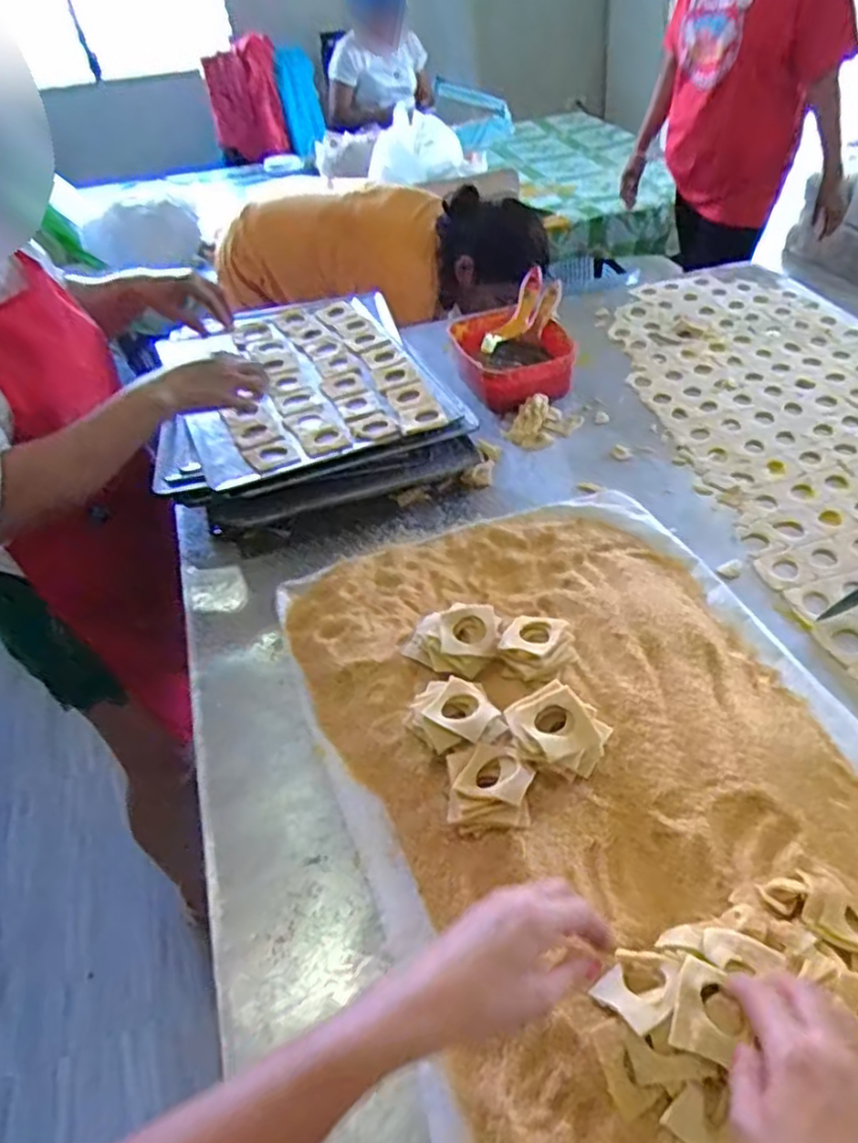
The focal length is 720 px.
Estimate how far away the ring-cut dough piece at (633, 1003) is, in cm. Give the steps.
Endpoints: (672, 955), (620, 1018)
Actual span ≈ 5.6 cm
Apparent span = √((672 - 620)² + (1018 - 955)²) = 82 px
Depth = focal length × actual span / apparent span = 720 × 5.6 / 82 = 49.2 cm
